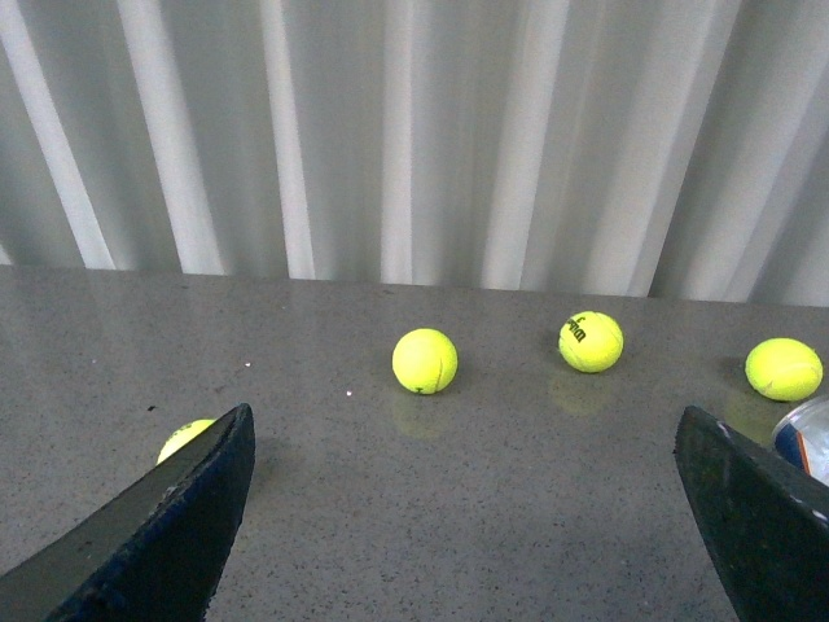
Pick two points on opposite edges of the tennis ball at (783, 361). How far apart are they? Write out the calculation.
Physical size ≈ 6.6 cm
Endpoints: (783, 338), (783, 401)
Size in pixels = 401 − 338 = 63 px
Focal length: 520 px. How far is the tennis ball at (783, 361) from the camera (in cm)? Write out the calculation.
Distance from the camera = focal length × physical size ÷ size in pixels = 520 × 6.6 ÷ 63 = 54.5 cm
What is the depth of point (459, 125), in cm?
64.1
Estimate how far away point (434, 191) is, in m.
0.68
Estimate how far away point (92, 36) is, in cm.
60.3
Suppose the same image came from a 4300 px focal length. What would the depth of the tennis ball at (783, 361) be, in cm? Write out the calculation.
Distance from the camera = focal length × physical size ÷ size in pixels = 4300 × 6.6 ÷ 63 = 450.5 cm
